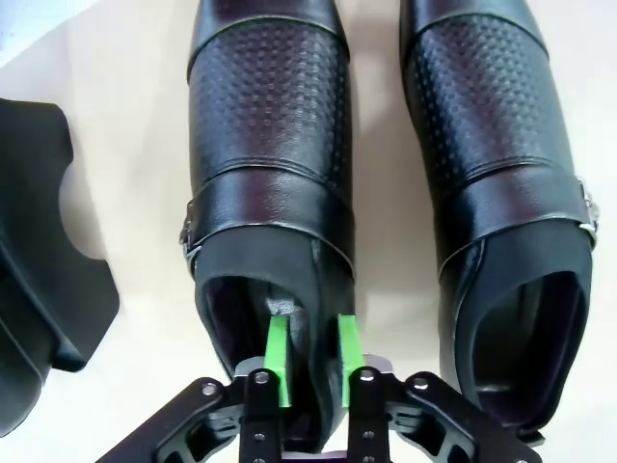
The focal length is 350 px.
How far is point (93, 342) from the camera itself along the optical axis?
0.703 ft

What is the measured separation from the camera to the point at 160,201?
21.8 centimetres

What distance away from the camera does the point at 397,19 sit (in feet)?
0.539

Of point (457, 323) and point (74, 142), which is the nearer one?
point (457, 323)

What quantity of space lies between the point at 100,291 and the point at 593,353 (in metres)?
0.406

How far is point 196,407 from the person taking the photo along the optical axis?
0.091 m

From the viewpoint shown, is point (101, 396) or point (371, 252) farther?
point (101, 396)

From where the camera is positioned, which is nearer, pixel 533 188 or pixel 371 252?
pixel 533 188

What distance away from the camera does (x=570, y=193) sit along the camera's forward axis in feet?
0.351

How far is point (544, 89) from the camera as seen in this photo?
12.2 centimetres

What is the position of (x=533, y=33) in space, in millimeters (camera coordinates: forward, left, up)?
(126, -111, 100)

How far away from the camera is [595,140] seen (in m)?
0.167

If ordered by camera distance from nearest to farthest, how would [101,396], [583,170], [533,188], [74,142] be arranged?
[533,188] → [583,170] → [74,142] → [101,396]

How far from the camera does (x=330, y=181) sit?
0.138 metres

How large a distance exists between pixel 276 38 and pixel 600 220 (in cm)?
23.5

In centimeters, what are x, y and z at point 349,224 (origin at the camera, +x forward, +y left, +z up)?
(14.5, -1.7, 0.6)

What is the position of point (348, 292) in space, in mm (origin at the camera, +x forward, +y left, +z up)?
(144, -17, -23)

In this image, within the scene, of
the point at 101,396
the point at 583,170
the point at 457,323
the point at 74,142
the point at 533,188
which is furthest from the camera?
the point at 101,396

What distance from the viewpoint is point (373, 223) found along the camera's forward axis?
20.6 cm

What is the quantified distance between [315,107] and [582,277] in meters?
0.131

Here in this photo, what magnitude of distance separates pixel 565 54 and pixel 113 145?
0.301 metres

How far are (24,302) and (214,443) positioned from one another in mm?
167

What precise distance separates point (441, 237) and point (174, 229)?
16.7 cm
